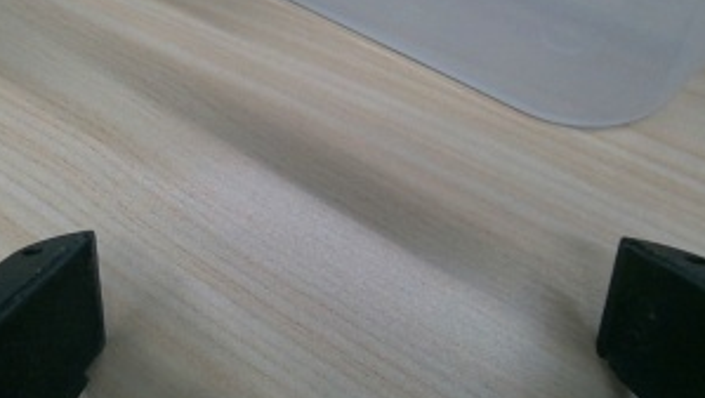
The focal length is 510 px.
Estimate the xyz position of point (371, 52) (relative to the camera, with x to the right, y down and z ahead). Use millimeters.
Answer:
(5, -38, 135)

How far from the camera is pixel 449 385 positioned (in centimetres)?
9.8

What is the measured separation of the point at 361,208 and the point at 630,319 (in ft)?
0.176

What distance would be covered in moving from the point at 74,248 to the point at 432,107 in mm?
88

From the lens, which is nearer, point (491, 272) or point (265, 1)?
point (491, 272)

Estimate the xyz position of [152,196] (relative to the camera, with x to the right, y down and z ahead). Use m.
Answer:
(-0.045, -0.001, 0.110)

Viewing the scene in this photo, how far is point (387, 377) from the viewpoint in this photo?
97mm

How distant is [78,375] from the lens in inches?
2.88

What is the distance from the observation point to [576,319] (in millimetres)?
107

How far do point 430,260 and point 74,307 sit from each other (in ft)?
0.225

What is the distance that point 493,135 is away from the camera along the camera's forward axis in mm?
126

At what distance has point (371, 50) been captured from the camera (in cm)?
13.5

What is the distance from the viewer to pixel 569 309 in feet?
0.352

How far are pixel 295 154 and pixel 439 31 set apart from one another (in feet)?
0.178

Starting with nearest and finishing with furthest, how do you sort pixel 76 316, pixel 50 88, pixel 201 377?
pixel 76 316
pixel 201 377
pixel 50 88

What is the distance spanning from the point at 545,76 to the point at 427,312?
71 millimetres

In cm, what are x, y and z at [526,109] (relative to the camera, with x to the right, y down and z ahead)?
(4.2, -2.2, 13.1)

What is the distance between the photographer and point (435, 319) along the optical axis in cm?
10.4

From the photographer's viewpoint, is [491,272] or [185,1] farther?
[185,1]

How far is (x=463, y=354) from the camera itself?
0.101 metres

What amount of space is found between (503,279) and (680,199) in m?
0.047

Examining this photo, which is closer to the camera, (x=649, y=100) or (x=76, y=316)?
(x=76, y=316)

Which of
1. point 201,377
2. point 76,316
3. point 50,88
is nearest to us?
point 76,316
